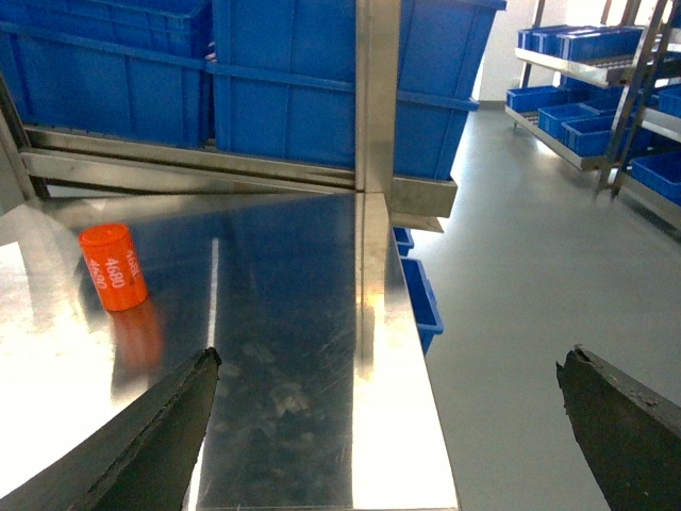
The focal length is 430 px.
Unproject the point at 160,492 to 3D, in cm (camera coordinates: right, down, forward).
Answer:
(-3.5, 4.3, 8.0)

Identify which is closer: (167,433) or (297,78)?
(167,433)

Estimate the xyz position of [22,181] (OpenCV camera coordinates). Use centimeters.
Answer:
(-55.7, -14.2, 73.0)

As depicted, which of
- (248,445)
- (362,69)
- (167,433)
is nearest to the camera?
(167,433)

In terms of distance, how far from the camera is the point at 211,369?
0.102 m

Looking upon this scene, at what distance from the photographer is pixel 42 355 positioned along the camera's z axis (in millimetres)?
394

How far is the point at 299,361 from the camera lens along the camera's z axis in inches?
15.37

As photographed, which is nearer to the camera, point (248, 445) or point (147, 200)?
point (248, 445)

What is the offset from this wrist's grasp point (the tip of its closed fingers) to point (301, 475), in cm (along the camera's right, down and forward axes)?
(-4.0, 12.3, 19.2)

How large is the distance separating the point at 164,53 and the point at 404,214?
0.525 metres

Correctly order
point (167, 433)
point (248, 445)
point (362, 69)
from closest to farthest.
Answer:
1. point (167, 433)
2. point (248, 445)
3. point (362, 69)

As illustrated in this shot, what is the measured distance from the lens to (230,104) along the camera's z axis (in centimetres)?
76.1

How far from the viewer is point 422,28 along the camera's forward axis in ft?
2.285

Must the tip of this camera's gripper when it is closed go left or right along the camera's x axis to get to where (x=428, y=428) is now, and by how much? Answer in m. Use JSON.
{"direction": "right", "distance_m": 0.053}

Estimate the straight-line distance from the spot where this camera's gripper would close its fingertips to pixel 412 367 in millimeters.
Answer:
295

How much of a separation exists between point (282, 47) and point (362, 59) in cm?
15.8

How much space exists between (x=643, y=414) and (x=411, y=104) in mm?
755

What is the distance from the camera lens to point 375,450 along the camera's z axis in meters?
0.310

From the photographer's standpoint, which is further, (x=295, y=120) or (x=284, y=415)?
(x=295, y=120)

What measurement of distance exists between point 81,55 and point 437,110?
647mm

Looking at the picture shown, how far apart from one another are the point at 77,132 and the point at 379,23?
56.3 centimetres

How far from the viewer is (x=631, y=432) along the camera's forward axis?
7.6 cm

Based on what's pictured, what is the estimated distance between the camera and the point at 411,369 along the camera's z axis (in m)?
0.381

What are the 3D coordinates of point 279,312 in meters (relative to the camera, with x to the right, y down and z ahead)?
(-0.073, 0.052, 0.457)

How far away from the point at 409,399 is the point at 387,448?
5.1 cm

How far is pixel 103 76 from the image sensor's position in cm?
78.0

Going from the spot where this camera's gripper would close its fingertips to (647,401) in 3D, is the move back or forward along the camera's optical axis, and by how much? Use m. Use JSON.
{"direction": "back", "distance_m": 0.025}
